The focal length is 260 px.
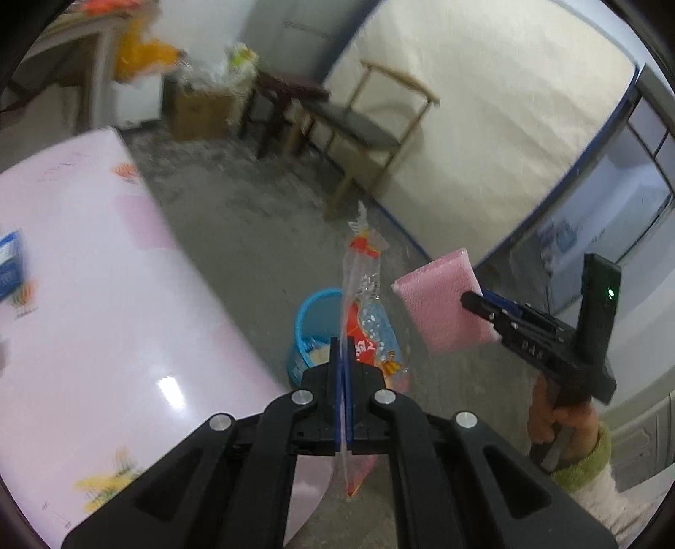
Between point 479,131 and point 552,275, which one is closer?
point 479,131

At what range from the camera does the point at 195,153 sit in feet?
3.35

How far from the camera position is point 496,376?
102.5cm

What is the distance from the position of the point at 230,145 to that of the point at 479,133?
1248mm

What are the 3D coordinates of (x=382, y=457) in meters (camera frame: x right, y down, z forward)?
(0.124, 0.489, 0.604)

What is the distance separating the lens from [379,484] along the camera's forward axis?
55.0cm

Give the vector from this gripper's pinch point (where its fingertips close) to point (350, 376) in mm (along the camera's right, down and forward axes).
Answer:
(5, 0, -36)

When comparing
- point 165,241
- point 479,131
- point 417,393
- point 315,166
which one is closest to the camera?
point 165,241

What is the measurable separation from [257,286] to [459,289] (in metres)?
0.65

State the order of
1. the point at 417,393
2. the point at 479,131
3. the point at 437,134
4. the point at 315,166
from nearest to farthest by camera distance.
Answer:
the point at 417,393 → the point at 479,131 → the point at 437,134 → the point at 315,166

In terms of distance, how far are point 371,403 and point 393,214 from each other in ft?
4.43

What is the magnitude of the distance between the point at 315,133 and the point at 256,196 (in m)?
0.73

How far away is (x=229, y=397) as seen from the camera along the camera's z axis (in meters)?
0.17

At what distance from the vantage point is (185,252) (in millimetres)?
723

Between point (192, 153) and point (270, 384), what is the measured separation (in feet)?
4.12

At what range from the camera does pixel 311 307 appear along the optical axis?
0.59m

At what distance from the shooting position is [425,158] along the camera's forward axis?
43.61 inches

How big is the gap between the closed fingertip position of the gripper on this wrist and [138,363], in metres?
0.16

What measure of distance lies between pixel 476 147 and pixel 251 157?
1.10 metres

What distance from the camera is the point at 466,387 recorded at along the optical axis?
902 mm

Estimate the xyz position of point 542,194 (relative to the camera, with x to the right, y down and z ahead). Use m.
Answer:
(0.892, -0.389, 0.825)

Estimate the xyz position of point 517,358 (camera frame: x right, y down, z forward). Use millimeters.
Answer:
(1038, 434, 1198)

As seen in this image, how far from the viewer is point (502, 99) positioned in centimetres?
78.0

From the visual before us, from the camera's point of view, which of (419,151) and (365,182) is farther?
(365,182)

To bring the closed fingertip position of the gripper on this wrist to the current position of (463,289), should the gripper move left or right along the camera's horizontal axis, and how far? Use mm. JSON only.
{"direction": "right", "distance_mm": 127}

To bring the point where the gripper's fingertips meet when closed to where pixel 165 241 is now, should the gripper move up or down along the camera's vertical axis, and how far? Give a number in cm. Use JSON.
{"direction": "up", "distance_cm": 8.0}

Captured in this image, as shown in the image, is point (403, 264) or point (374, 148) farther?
point (403, 264)
